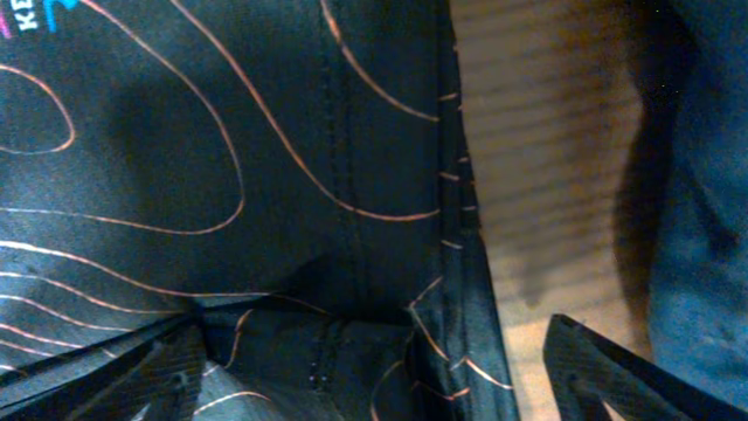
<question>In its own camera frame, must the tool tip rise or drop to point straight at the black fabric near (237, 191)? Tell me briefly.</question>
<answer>Up in the wrist-cam view.</answer>
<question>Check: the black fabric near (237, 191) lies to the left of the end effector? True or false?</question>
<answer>true</answer>
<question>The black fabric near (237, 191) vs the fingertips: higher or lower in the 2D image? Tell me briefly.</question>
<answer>The black fabric near (237, 191) is higher in the 2D image.</answer>
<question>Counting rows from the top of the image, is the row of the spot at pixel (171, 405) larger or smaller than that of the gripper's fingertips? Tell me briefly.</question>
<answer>The row number is larger for the spot at pixel (171, 405).</answer>
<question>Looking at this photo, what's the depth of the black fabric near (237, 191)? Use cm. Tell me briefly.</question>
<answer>8.6 centimetres from the camera.</answer>
